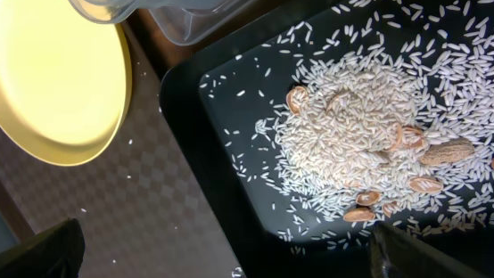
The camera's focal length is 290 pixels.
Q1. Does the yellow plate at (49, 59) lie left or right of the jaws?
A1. Left

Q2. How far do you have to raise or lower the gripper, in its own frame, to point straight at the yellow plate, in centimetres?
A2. 2.8 centimetres up

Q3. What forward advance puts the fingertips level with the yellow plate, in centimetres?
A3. 20.1 centimetres

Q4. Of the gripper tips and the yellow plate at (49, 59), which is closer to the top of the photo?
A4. The yellow plate at (49, 59)

